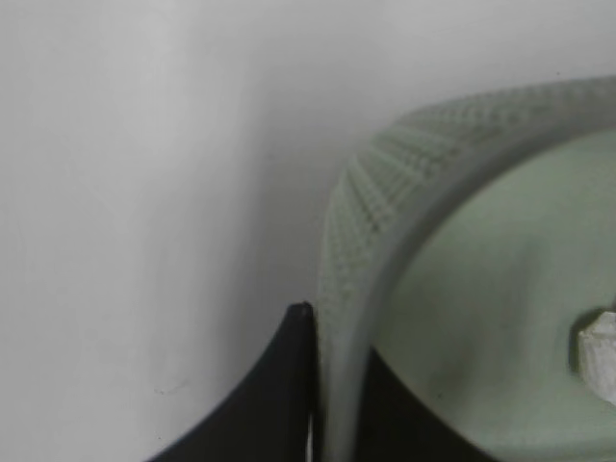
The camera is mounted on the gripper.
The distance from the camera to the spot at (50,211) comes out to 21.6 centimeters.
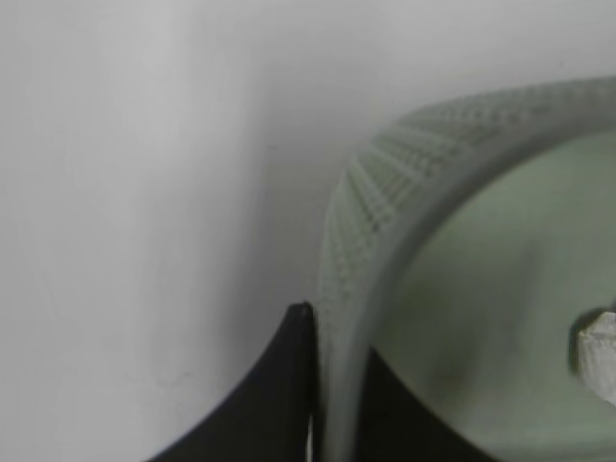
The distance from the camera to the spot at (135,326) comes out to 23.8 centimeters.
